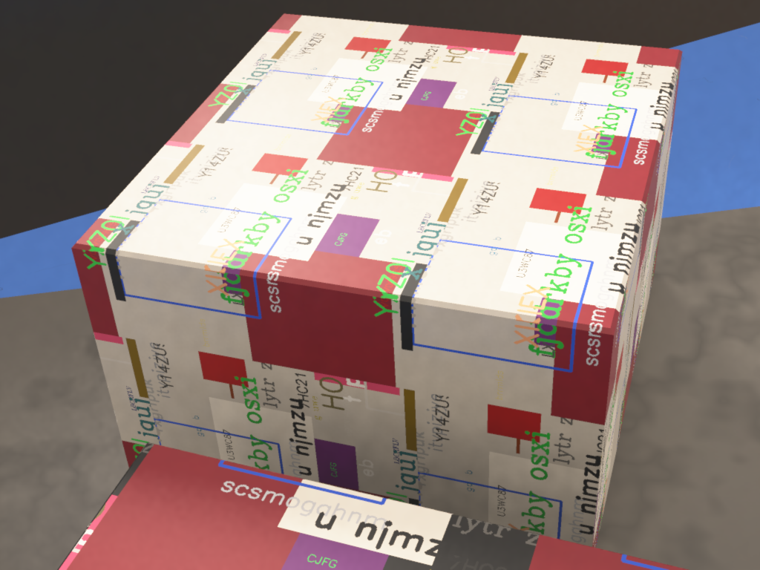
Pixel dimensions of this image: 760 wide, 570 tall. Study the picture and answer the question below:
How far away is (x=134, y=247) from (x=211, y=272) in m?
0.018

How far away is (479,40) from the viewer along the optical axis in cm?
29.5

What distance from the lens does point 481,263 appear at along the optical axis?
8.53 inches

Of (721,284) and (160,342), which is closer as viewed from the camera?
(160,342)

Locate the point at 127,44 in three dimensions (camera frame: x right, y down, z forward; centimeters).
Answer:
(-11.9, -11.3, 52.9)

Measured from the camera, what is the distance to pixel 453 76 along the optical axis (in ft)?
0.918

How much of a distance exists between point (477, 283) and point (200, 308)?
0.057m

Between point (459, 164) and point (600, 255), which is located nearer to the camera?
point (600, 255)

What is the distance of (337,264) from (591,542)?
7.9 cm

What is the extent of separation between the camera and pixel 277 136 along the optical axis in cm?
26.0

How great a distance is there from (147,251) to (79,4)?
12.62 inches

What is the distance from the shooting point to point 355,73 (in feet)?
0.930

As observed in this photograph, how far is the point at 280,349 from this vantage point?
0.747 ft

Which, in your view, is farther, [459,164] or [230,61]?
[230,61]

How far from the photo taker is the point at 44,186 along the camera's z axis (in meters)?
0.549

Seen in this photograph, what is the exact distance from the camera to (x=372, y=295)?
0.212 meters

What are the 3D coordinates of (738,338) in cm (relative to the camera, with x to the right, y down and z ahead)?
(9.7, 1.4, 30.3)
